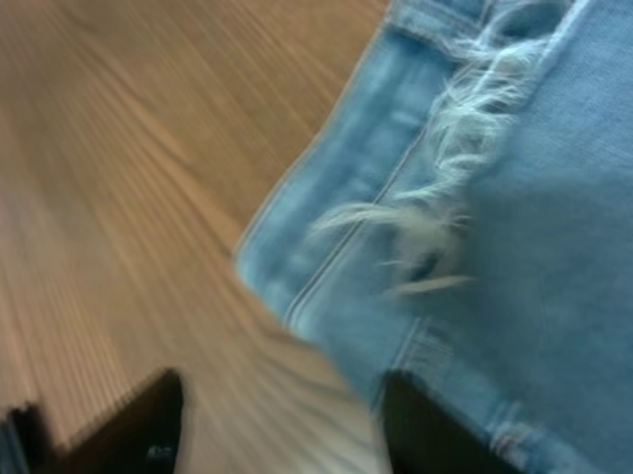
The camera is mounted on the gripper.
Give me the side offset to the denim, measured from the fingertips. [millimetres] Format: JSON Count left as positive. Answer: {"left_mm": -82}
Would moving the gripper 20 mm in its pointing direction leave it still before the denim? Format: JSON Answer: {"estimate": true}
